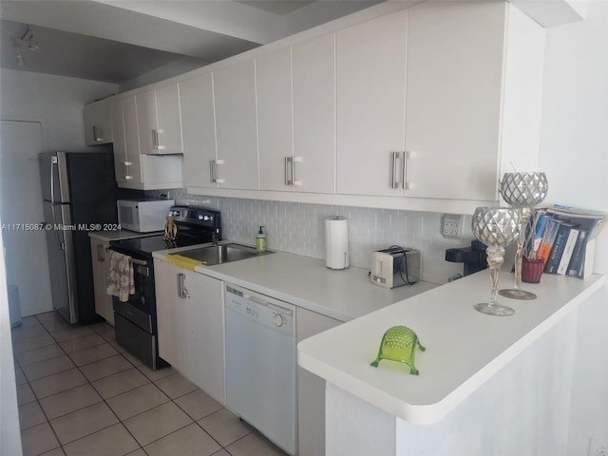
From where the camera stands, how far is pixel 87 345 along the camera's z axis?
11.7 ft

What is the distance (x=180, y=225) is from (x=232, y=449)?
199 cm

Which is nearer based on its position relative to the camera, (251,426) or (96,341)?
(251,426)

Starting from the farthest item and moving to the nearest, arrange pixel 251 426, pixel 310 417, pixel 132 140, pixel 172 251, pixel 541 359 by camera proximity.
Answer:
1. pixel 132 140
2. pixel 172 251
3. pixel 251 426
4. pixel 310 417
5. pixel 541 359

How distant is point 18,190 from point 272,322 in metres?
3.47

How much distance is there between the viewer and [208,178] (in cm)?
284

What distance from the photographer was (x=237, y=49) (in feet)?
9.23

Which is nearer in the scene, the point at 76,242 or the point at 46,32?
the point at 46,32

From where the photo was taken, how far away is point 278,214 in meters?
2.85

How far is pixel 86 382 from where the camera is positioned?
2945mm

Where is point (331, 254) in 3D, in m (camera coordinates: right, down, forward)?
(0.15, 0.15, 2.32)

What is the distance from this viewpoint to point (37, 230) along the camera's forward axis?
4141 mm

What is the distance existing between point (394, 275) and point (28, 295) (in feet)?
12.4

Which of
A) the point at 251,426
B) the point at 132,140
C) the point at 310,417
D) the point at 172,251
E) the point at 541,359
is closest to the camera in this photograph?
the point at 541,359

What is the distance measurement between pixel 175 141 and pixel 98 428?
78.3 inches

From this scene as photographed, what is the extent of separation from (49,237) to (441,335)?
4.19m

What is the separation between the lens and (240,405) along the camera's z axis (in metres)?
2.31

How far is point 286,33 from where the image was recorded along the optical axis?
2.74 meters

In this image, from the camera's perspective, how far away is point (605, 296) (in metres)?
1.58

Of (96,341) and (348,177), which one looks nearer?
(348,177)

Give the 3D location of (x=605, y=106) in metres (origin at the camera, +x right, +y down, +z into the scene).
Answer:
(1.12, -0.45, 1.52)

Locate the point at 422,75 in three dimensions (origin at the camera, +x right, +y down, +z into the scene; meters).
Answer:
(0.46, -0.60, 1.60)

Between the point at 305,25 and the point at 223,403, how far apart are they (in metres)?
2.40
